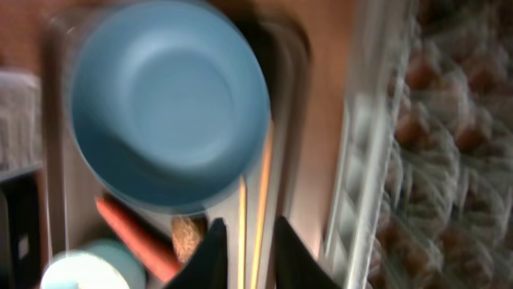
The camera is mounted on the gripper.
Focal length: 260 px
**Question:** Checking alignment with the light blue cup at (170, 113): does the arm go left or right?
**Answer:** I'm going with left.

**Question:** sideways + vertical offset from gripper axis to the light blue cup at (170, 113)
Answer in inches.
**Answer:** The sideways and vertical offset from the gripper's axis to the light blue cup at (170, 113) is 3.8 in left and 0.8 in down.

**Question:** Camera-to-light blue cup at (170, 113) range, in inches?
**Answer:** The camera is 11.5 in from the light blue cup at (170, 113).

